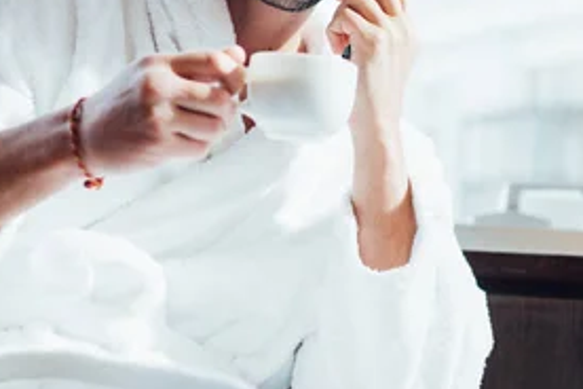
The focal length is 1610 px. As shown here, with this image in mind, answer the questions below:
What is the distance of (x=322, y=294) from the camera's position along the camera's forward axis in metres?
1.83

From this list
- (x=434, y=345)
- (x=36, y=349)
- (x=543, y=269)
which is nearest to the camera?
(x=36, y=349)

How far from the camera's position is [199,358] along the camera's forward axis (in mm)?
1752

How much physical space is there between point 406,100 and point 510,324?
0.44m

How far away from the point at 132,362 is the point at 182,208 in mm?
353

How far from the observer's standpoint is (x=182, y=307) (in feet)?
5.82

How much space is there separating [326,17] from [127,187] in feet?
1.15

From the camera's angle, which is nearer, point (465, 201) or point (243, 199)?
point (243, 199)

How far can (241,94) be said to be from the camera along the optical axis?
1416 mm

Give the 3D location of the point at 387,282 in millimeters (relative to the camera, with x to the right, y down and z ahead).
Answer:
(103, 94, 1725)

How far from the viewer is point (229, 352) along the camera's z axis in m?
1.81

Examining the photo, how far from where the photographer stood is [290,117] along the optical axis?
4.62ft

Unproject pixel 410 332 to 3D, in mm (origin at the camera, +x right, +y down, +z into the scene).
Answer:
(129, 149, 1742)

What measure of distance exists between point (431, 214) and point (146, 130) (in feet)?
1.71

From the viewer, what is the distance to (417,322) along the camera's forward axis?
1.75m

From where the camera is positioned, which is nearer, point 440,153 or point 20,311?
point 20,311

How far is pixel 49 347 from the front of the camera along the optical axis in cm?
154

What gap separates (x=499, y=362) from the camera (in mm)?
2487

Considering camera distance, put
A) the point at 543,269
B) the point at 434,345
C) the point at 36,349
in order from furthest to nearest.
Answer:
the point at 543,269 → the point at 434,345 → the point at 36,349

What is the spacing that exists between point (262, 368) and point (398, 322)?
0.19m

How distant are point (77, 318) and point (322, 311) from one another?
30cm

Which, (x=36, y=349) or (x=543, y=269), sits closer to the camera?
(x=36, y=349)

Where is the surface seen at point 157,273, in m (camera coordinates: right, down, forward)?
(-0.14, 0.08, 1.72)
